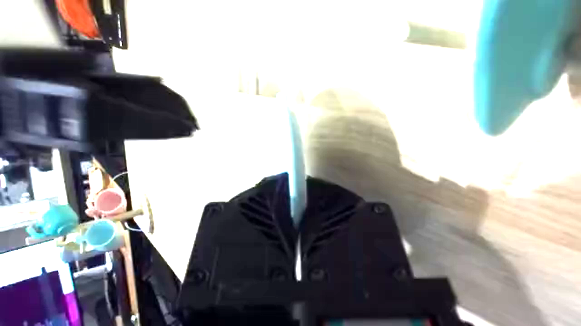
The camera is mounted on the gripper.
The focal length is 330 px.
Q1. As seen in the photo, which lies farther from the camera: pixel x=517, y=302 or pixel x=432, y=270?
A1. pixel x=432, y=270

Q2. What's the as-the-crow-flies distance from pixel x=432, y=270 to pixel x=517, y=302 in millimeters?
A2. 45

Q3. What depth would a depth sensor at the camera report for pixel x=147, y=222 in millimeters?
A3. 719

